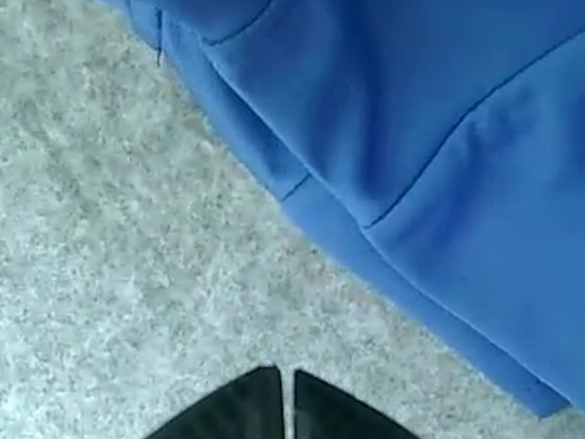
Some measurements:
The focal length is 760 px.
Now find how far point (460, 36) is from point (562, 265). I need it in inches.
2.5 inches
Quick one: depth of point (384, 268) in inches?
7.9 inches
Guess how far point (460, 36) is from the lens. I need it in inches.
7.2 inches
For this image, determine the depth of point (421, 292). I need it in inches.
7.7 inches
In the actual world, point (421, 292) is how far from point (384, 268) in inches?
0.5 inches
